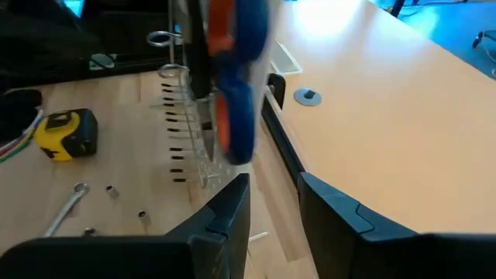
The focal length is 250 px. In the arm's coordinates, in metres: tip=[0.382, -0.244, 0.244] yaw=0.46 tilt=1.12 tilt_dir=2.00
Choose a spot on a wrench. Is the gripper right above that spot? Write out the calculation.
Wrench: pixel (81, 187)
Spot straight below the gripper: below the image
Offset right in the image ≈ -0.255 m
Offset up in the image ≈ 0.147 m
Image right, in the arm's axes = (cos(yaw), sin(yaw)) = (cos(0.46), sin(0.46)) = (0.896, 0.444)
Image up, in the arm's axes = (-sin(yaw), cos(yaw)) = (-0.444, 0.896)
Move = offset right × image right + offset up × image up = -0.255 × (0.896, 0.444) + 0.147 × (-0.444, 0.896) = (-0.294, 0.018) m
Goal = tip + move = (0.382, -0.244) + (-0.294, 0.018) = (0.088, -0.226) m
Length of the move = √((-0.294)² + 0.018²) = 0.295 m
Lined up (within 0.02 m)? 0.295 ≥ 0.02, so no
